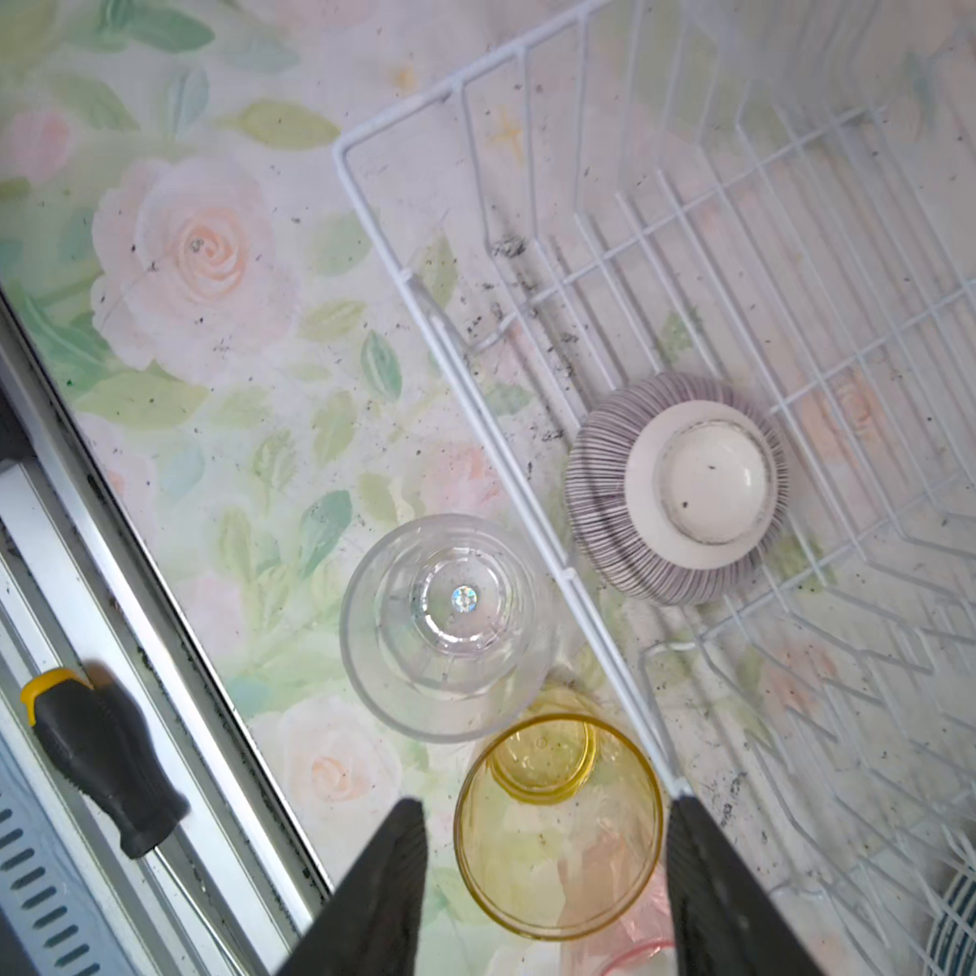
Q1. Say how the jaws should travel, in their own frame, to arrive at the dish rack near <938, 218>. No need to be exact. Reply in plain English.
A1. 24 centimeters right, 9 centimeters up and 31 centimeters forward from the fingertips.

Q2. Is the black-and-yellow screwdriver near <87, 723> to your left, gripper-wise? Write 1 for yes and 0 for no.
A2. 1

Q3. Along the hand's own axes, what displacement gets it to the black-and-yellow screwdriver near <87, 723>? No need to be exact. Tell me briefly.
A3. Move 22 centimeters left, 11 centimeters down and 14 centimeters forward.

